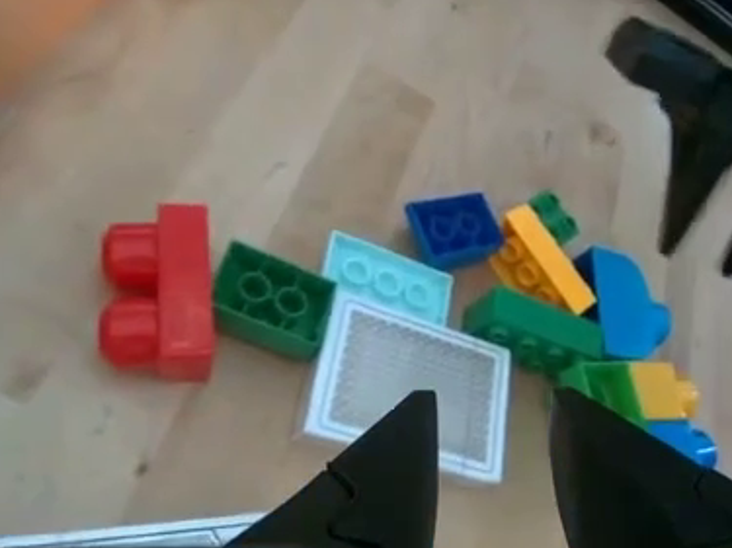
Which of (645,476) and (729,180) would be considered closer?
(645,476)

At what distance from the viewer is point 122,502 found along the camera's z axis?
0.754 feet

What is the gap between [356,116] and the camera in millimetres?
354

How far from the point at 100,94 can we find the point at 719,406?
1.242 feet

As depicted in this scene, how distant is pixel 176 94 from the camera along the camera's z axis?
315mm

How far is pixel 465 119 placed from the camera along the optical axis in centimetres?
38.8

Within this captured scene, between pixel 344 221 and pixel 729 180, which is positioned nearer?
pixel 344 221

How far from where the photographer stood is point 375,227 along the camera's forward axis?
0.326 m

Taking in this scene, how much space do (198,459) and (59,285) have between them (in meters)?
0.086

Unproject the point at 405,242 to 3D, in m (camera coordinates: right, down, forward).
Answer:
(0.021, -0.016, 0.328)

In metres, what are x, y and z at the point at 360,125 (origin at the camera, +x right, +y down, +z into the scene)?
(-0.002, -0.081, 0.352)

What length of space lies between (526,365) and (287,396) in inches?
4.91

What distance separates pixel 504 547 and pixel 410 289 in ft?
0.411

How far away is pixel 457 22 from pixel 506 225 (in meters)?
0.176

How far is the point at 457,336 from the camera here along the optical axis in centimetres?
29.2

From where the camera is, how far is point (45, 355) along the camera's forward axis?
0.797ft

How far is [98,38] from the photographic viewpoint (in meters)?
0.313

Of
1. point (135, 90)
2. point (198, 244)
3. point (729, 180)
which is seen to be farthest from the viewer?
point (729, 180)

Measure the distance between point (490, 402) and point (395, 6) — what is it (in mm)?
263

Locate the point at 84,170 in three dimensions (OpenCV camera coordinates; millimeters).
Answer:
(-118, -43, 281)

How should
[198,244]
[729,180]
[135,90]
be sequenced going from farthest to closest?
[729,180] → [135,90] → [198,244]

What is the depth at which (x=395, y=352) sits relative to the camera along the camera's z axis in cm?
27.7

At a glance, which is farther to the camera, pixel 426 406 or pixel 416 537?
pixel 426 406
